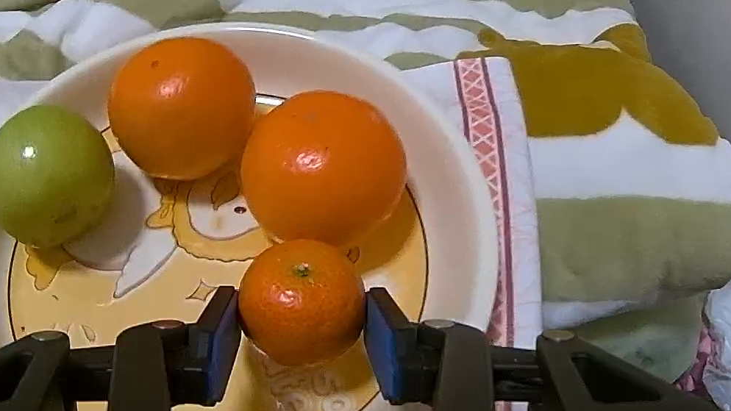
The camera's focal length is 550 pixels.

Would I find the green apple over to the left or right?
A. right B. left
B
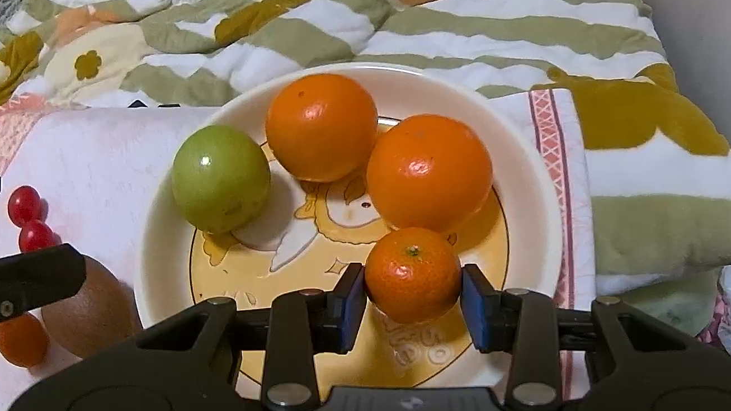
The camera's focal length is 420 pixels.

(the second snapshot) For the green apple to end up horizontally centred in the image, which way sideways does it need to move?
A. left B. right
B
